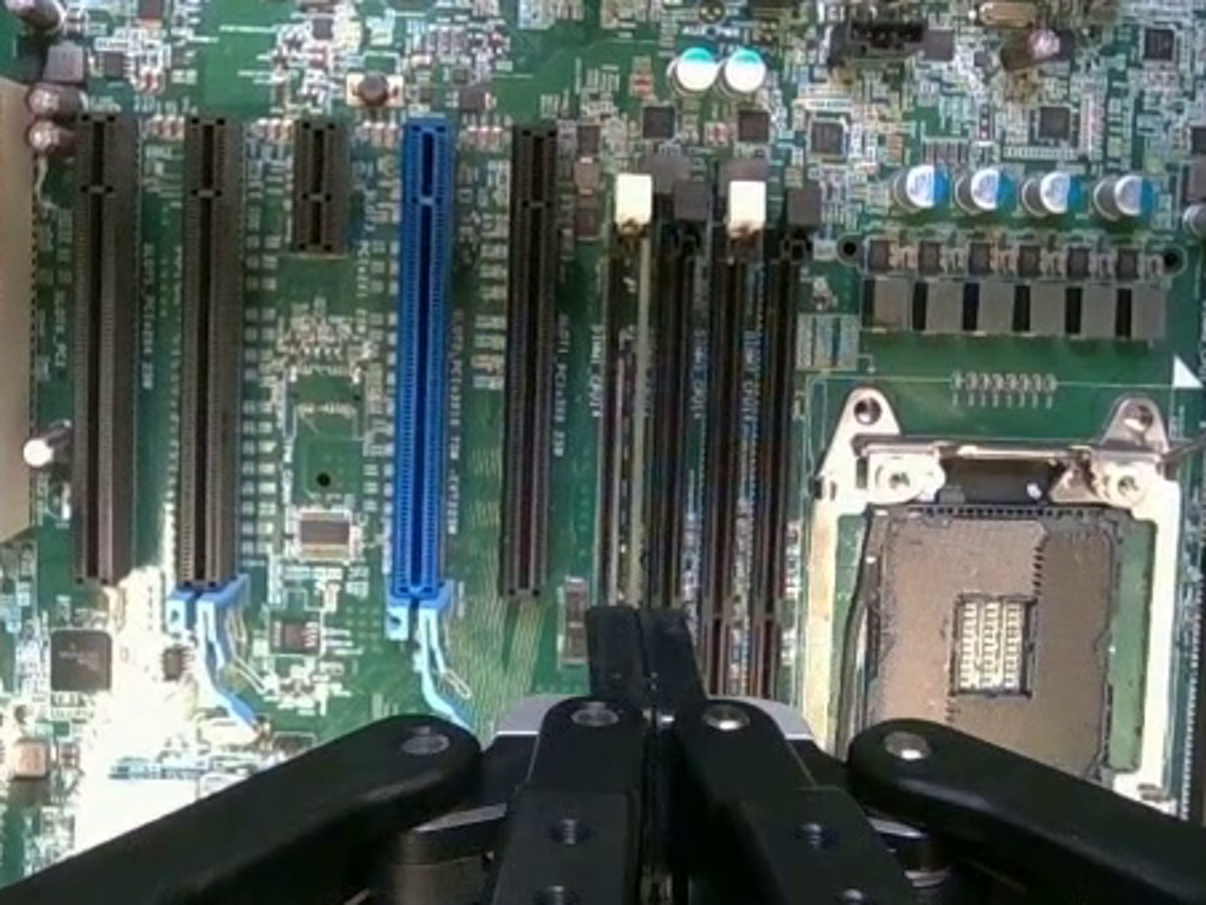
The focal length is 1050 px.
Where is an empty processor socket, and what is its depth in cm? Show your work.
Location: (985, 604)
Opposite edges: (848, 588), (1173, 601)
Size in the image = sqrt((1173 - 848)^2 + (601 - 588)^2) = 325 px
Actual size ≈ 6.8 cm
Distance = focal length * actual size / size in the image = 1050 * 6.8 / 325 = 22.0 cm
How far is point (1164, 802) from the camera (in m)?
0.214
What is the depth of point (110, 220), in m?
0.196
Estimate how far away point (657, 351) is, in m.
0.206
